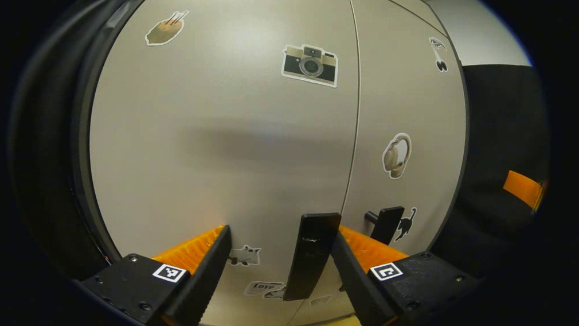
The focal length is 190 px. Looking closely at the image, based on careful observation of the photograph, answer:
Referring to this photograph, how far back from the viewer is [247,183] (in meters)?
0.144

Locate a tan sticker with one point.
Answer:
(166, 30)

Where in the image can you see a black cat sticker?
[407,224]

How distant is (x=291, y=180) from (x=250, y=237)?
7.3cm

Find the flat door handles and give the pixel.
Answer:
(311, 255)

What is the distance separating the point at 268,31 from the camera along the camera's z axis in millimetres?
117

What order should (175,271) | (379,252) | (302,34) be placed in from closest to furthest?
1. (175,271)
2. (379,252)
3. (302,34)

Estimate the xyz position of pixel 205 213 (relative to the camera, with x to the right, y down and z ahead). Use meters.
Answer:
(-0.072, 0.051, 0.142)

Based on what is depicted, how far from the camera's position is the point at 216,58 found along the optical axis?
0.374 feet

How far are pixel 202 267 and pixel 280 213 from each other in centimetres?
8.8

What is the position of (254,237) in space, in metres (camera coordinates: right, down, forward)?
(-0.032, 0.080, 0.157)

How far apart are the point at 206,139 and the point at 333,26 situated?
17.2 centimetres

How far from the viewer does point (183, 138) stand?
0.405ft

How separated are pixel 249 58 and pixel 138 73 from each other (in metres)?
0.101

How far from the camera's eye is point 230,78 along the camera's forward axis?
121 mm

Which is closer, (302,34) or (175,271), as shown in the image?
(175,271)

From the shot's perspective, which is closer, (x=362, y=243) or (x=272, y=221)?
(x=362, y=243)

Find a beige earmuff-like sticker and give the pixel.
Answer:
(396, 155)

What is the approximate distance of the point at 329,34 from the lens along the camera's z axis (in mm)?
130

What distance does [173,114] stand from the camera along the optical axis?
0.383 feet

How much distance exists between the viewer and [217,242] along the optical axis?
4.63 inches
